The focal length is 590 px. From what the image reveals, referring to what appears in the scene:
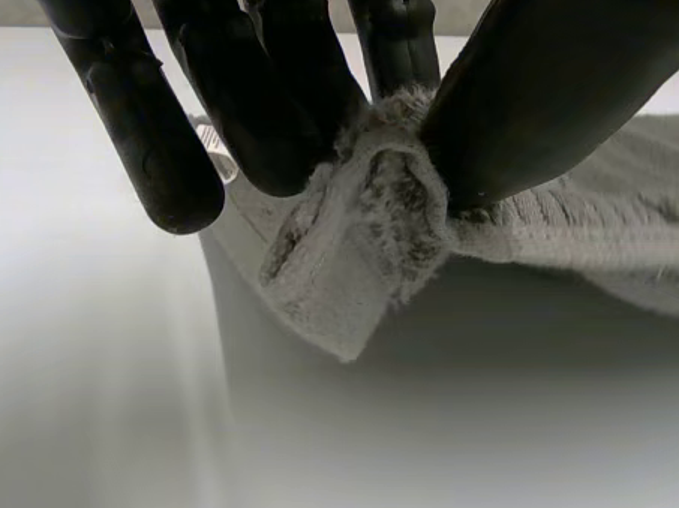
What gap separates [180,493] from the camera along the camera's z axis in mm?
212

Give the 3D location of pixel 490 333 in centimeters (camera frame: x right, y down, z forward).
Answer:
(7.4, 3.9, 28.7)

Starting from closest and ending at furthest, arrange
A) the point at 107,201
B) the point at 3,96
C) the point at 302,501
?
the point at 302,501 < the point at 107,201 < the point at 3,96

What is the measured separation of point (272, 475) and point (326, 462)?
0.021 metres

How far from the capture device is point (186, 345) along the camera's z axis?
0.266m

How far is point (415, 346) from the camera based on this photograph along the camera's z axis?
0.279 metres

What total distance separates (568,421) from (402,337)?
0.266 ft

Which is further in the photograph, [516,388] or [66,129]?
[66,129]

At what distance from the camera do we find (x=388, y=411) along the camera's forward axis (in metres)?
0.248

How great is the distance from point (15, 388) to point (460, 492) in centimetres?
17.8

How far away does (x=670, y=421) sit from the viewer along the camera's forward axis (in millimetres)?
259

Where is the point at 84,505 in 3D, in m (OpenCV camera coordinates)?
(-0.086, 0.085, 0.205)

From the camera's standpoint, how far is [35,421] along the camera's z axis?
0.228 m

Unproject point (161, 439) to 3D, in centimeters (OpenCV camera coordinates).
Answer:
(-6.7, 7.0, 22.8)

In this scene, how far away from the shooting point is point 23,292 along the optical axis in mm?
285

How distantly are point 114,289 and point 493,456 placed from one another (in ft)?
0.630

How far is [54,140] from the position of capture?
1.355 ft

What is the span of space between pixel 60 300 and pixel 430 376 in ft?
0.581

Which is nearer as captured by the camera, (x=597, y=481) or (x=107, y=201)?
(x=597, y=481)

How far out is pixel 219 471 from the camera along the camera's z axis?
0.723ft

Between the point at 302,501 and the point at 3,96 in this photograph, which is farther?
the point at 3,96

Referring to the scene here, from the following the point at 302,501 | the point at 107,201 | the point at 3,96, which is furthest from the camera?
the point at 3,96

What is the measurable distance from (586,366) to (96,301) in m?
0.231
